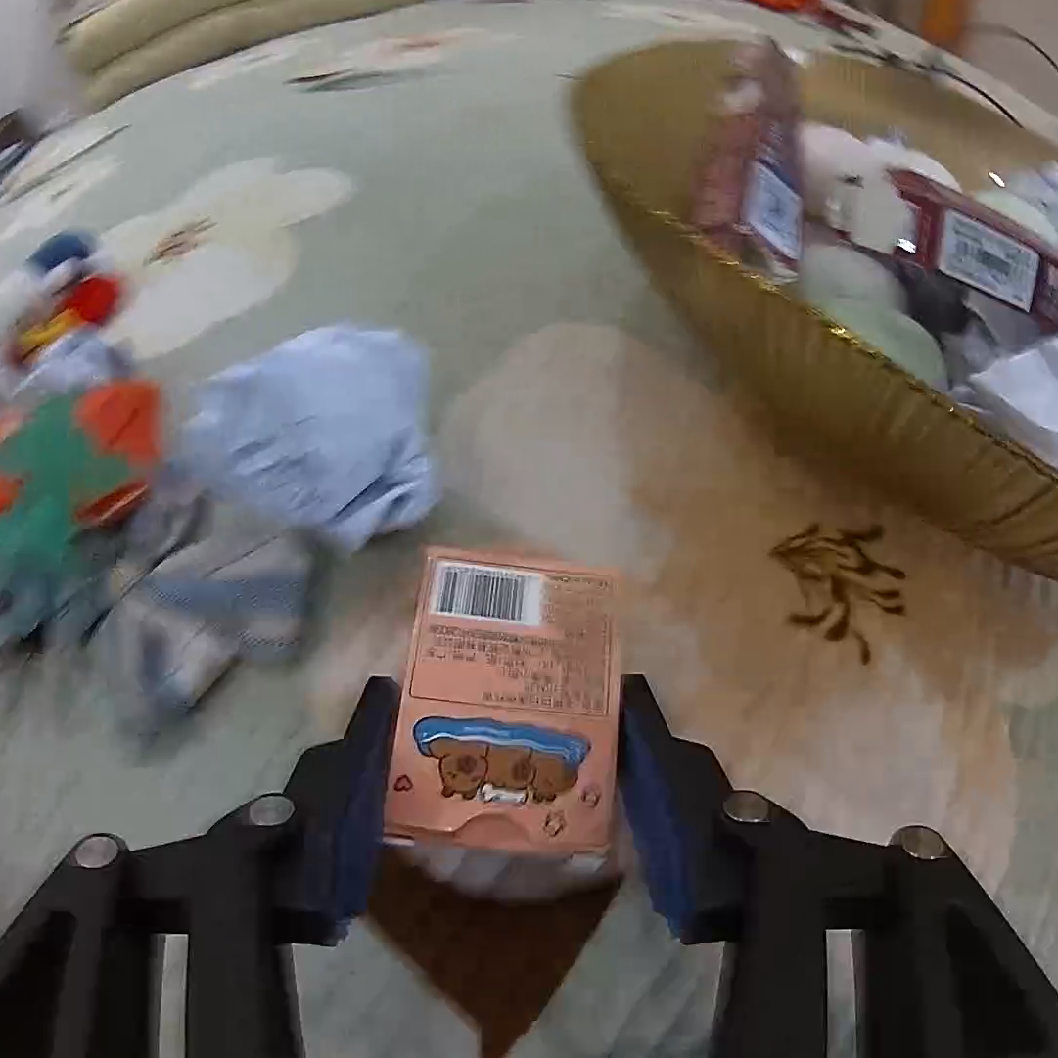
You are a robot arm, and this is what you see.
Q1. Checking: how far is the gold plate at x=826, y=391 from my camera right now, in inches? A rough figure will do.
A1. 4 inches

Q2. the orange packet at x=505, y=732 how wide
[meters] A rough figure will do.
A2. 0.04 meters

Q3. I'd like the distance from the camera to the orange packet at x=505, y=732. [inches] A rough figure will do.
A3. 4 inches

